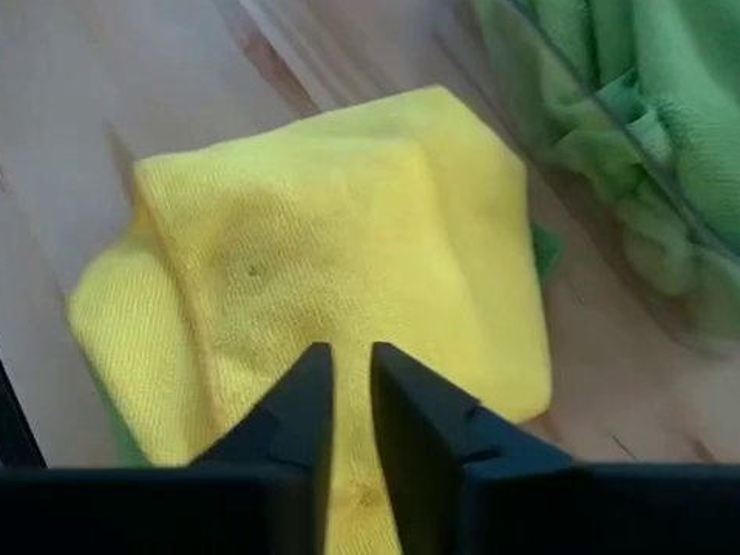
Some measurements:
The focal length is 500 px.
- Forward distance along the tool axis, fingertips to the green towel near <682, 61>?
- 93 millimeters
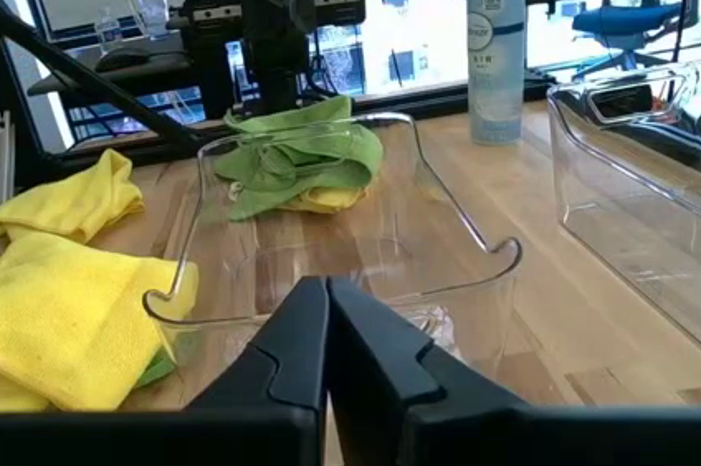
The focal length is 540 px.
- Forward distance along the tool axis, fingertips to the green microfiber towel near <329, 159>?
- 410 millimeters
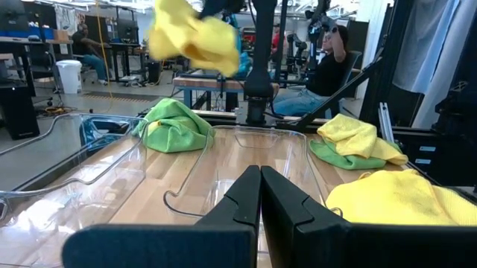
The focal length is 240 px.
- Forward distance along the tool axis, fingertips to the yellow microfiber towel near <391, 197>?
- 164 millimeters
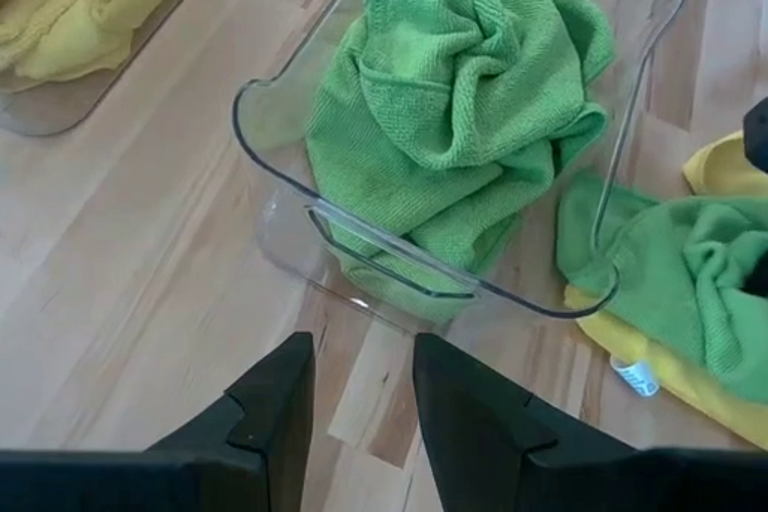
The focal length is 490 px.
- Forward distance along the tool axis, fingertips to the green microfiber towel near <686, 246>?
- 191 millimeters
